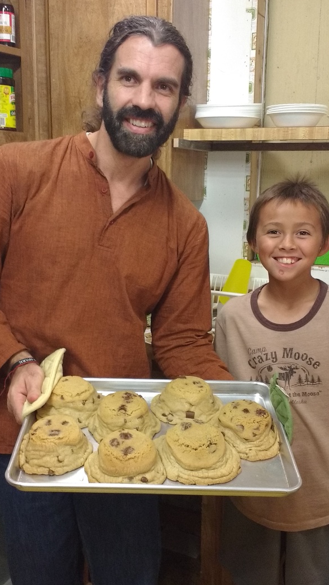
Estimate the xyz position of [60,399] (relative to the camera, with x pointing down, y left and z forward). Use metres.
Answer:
(0.20, 0.20, 1.08)

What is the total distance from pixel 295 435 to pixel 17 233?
74 centimetres

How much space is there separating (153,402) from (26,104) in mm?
1249

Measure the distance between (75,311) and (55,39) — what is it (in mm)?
1171

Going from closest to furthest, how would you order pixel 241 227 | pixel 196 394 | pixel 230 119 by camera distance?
1. pixel 196 394
2. pixel 230 119
3. pixel 241 227

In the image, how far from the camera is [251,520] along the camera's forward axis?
133 centimetres

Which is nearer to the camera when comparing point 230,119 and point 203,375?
point 203,375

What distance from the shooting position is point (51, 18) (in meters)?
1.89

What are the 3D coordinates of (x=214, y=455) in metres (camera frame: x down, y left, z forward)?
(0.29, -0.09, 1.00)

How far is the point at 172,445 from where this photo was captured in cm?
103

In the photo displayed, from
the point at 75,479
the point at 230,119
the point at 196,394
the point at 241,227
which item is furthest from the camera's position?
the point at 241,227

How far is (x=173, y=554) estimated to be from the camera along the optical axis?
1880 millimetres

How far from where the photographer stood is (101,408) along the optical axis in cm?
109

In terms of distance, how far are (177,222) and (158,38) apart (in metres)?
0.38

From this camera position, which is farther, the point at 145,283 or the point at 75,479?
the point at 145,283

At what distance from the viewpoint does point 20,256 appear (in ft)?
3.79

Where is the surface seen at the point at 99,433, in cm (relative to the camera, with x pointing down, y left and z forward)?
(27, 12, 109)

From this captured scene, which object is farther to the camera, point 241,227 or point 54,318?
point 241,227

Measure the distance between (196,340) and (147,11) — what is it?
1089 millimetres

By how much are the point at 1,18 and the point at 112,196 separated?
101 cm

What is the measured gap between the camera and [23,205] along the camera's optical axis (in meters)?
1.15

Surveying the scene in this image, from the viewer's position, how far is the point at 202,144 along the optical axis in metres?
2.14

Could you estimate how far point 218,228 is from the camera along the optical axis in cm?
228
